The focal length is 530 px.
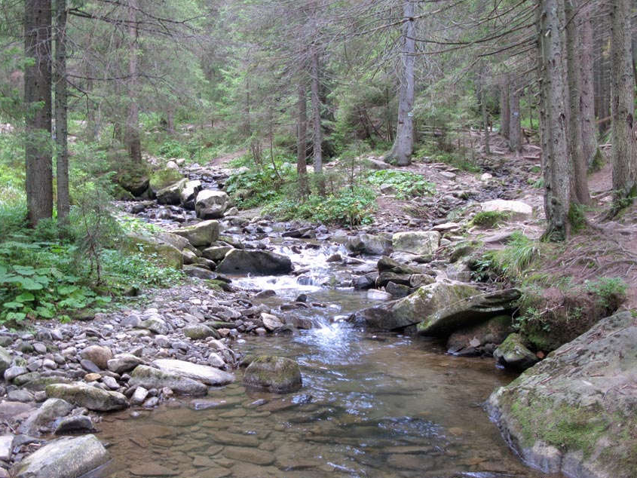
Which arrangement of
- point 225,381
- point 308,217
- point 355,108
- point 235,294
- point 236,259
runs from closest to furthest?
point 225,381 → point 235,294 → point 236,259 → point 308,217 → point 355,108

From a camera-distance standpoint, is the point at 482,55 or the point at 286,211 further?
the point at 286,211

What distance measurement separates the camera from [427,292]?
8717 mm

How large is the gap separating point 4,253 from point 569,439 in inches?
287

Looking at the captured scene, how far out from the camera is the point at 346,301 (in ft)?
33.6

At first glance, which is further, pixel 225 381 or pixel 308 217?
pixel 308 217

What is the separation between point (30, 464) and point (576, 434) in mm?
4316

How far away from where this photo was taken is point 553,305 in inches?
268

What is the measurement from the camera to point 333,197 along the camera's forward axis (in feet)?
59.5

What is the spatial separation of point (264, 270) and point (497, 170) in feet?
51.1

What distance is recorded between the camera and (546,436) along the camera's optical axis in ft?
14.8

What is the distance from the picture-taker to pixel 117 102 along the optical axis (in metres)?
13.9

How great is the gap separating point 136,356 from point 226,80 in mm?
24251

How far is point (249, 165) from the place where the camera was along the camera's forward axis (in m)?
23.9

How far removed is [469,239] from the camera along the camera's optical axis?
12448 millimetres

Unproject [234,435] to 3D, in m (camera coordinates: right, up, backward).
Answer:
(-0.78, -1.83, -4.92)

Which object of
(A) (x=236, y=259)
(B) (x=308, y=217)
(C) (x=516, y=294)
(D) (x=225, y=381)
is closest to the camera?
(D) (x=225, y=381)

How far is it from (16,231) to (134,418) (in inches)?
196

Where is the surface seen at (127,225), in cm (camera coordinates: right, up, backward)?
(-421, 29, -1163)

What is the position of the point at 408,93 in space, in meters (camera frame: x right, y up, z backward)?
(3.69, 5.97, -21.84)

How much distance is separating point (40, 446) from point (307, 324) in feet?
15.8

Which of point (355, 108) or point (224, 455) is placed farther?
point (355, 108)

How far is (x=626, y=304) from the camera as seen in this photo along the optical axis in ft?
20.7
